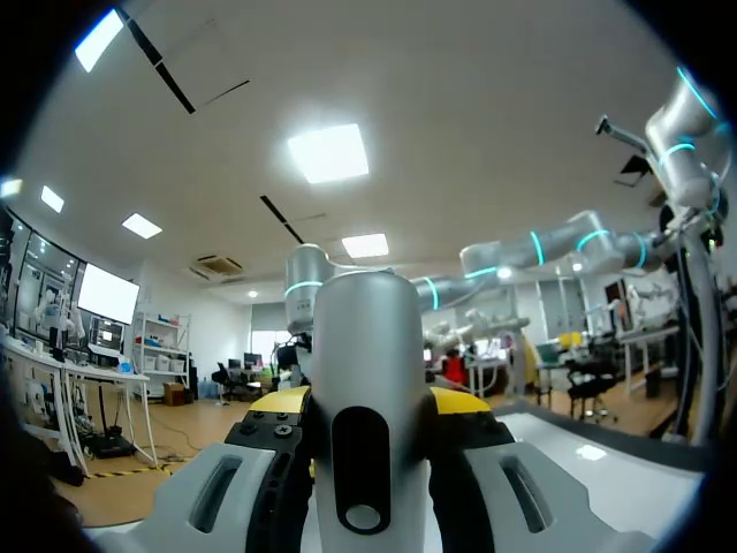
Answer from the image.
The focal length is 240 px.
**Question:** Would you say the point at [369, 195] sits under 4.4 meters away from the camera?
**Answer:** yes

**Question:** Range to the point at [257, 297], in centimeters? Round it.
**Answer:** I'd say 546 centimeters.

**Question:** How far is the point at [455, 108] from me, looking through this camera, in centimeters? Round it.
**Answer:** Roughly 148 centimeters.

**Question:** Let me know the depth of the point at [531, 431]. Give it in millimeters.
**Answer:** Somewhere near 401 millimeters.

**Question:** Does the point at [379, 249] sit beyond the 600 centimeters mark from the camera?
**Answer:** no

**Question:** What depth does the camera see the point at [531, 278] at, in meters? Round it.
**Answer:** I'd say 4.70 meters.

